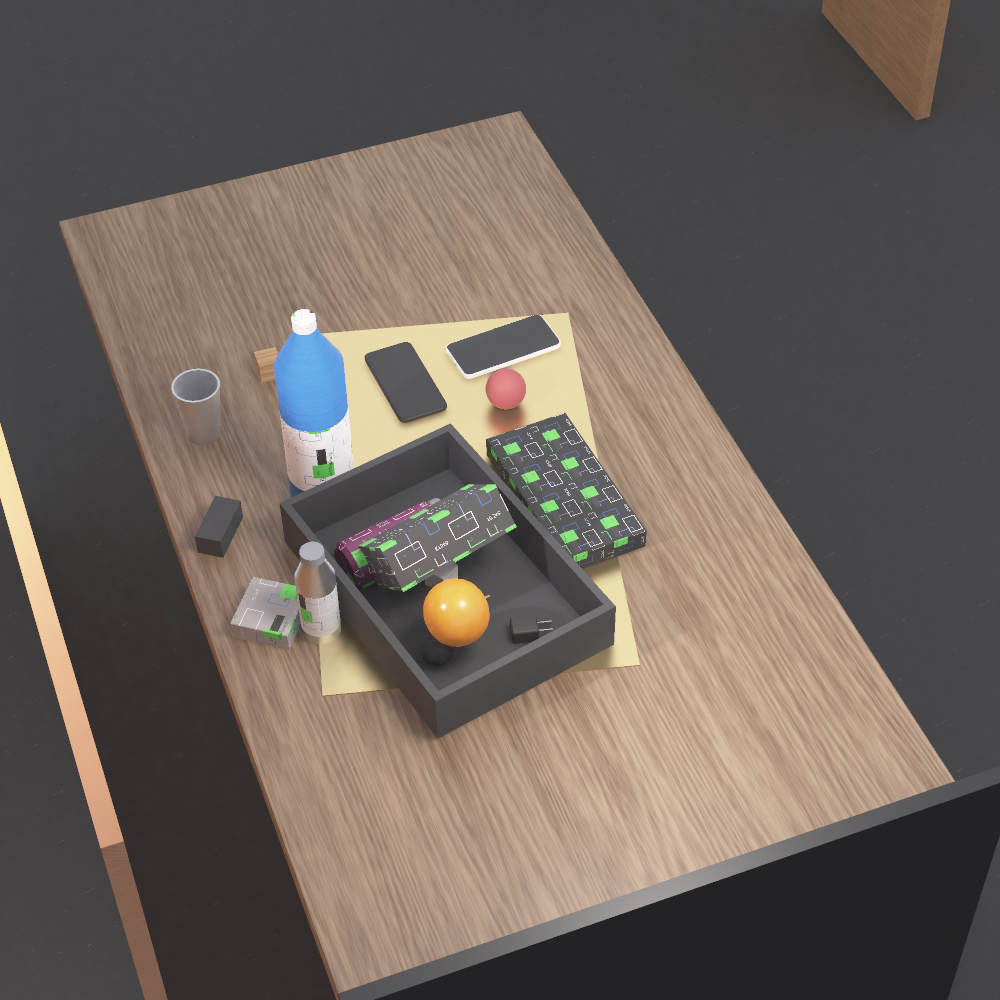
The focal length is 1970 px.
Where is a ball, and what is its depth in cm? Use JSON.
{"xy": [505, 388], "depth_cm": 271.2}
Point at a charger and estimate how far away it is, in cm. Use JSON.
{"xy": [527, 628], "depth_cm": 245.5}
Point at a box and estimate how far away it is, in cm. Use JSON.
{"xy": [437, 536], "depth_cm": 242.0}
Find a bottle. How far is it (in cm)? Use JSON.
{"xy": [317, 595], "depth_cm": 240.5}
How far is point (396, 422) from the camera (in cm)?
273.8
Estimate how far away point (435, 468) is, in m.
2.655
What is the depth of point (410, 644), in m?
2.469
